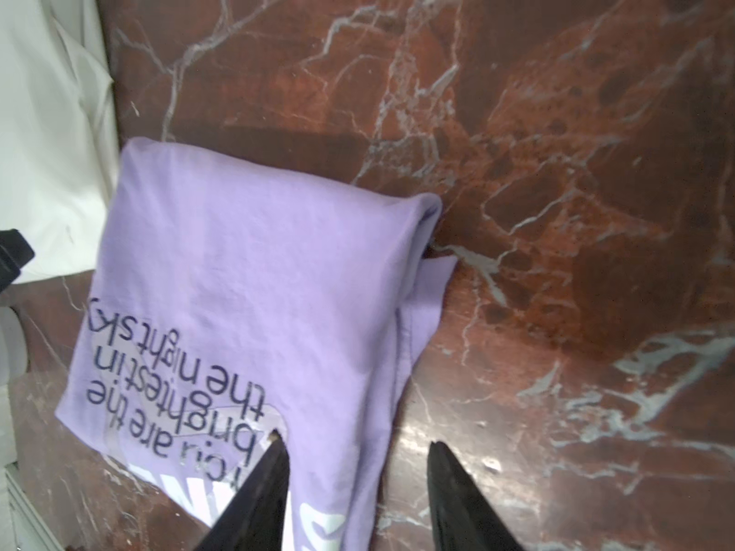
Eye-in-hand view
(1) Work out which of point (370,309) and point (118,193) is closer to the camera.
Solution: Point (370,309).
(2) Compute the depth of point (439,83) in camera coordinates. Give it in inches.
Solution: About 4.8 inches.
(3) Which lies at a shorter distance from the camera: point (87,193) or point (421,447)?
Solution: Point (421,447).
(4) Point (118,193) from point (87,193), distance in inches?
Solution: About 2.7 inches.
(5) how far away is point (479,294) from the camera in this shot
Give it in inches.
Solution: About 5.0 inches.
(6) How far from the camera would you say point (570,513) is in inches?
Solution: About 4.8 inches.
